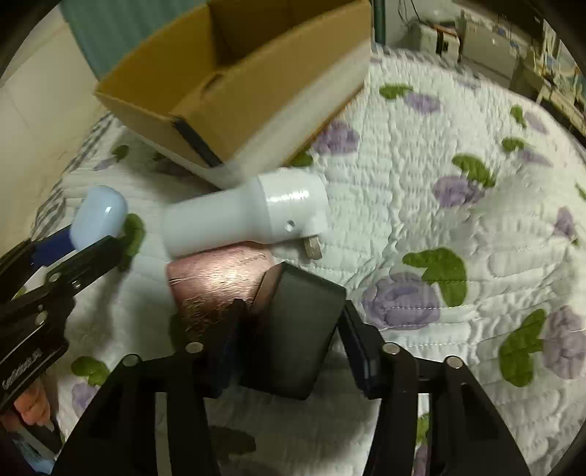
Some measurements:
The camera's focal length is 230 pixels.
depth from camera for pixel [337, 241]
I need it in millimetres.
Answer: about 154 mm
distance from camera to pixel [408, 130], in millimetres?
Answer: about 166 mm
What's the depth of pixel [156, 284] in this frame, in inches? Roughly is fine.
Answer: about 5 in
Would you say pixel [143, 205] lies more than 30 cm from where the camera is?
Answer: no
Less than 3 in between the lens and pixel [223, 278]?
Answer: no
